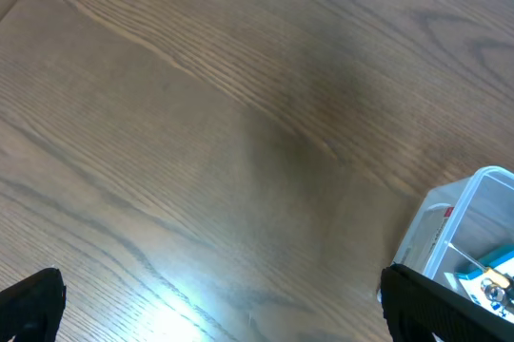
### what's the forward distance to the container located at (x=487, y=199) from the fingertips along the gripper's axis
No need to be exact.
roughly 27 cm

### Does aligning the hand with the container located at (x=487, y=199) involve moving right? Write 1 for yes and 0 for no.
1

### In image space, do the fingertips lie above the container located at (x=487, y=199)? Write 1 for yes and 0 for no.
0

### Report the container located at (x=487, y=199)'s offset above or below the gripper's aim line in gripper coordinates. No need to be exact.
down 13 cm

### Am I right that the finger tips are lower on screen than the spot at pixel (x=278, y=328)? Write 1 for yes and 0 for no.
0

